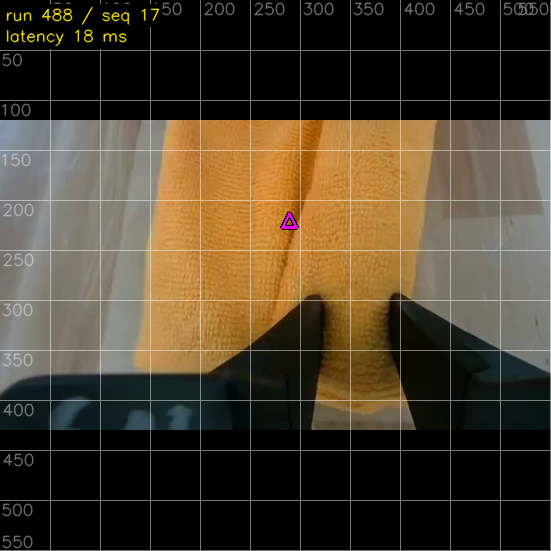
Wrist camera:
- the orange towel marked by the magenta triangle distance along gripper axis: 2.1 centimeters
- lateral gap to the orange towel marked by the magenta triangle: Left 2.2 centimeters
